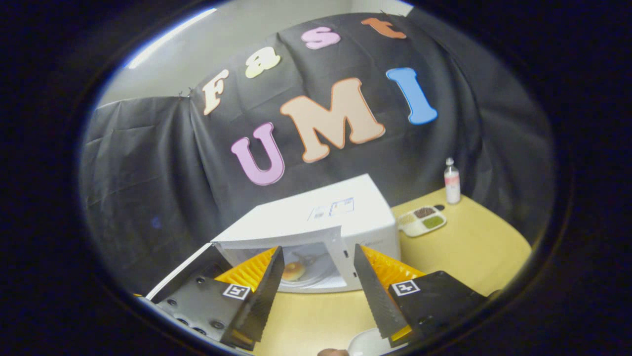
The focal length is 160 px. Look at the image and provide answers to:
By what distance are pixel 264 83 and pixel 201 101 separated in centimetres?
53.9

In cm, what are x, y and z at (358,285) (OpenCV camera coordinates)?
(9.0, 25.6, 26.8)

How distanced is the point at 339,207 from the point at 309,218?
0.06 meters

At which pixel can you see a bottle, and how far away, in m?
(451, 181), 0.443 m

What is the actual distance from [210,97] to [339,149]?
34.75 inches

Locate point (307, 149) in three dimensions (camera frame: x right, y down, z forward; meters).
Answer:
(-0.042, -0.157, 0.657)

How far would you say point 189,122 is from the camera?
0.75 meters

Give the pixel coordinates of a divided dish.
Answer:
[422, 220]

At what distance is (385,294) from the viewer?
0.06 m

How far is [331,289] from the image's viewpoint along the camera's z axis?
0.29m

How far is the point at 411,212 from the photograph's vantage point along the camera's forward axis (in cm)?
55.8

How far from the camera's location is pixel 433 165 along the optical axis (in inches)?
22.52

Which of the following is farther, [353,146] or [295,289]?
[353,146]

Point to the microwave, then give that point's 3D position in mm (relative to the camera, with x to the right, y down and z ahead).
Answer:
[316, 232], at (-2, 93, 244)

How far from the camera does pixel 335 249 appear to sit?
0.811 ft

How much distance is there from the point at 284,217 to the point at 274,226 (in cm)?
4.2

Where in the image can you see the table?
(474, 247)

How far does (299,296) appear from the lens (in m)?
0.32

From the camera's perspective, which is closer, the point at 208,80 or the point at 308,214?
the point at 308,214

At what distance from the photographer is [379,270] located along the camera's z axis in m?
0.09
